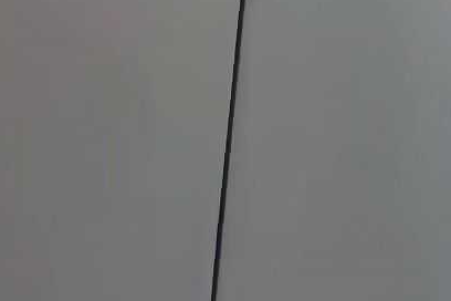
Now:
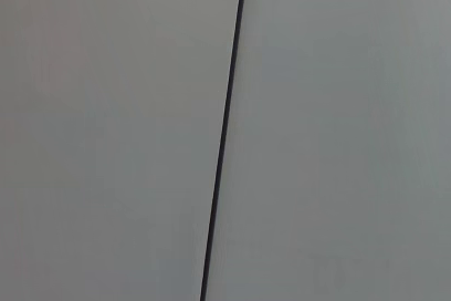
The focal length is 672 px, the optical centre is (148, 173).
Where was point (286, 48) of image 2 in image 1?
[286, 66]
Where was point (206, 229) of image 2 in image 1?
[216, 253]
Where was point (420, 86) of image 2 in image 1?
[423, 98]
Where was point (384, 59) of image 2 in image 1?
[385, 72]
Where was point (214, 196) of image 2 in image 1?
[223, 219]
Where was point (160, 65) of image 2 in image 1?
[161, 91]
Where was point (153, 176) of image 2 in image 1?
[160, 203]
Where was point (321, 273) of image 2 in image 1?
[334, 292]
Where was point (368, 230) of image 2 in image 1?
[380, 246]
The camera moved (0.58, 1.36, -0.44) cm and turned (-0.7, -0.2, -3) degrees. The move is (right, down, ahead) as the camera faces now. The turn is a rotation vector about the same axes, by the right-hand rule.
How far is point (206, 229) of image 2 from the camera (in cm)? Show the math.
In image 1: (216, 253)
Lens distortion: small
With the camera's turn undone = (216, 253) rotated by (0.7, 0.2, 3) degrees = (214, 248)
Parallax in y = 248 - 229 = 19 px
Pixels from centre = 248 - 173 = 75 px
Depth = (focal length · move down - pixels from centre · move ahead) / parallax = (672 · 1.36 - 75 · (-0.44)) / 19 = (913.92 - (-33)) / 19 = 946.92 / 19 = 49.8 cm
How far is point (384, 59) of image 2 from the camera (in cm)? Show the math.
In image 1: (385, 72)
Lens distortion: small
With the camera's turn undone = (385, 72) rotated by (0.7, 0.2, 3) degrees = (393, 76)
Parallax in y = 76 - 59 = 17 px
Pixels from centre = 76 - 173 = -97 px
Depth = (focal length · move down - pixels from centre · move ahead) / parallax = (672 · 1.36 - (-97) · (-0.44)) / 17 = (913.92 - 42.68) / 17 = 871.24 / 17 = 51.2 cm
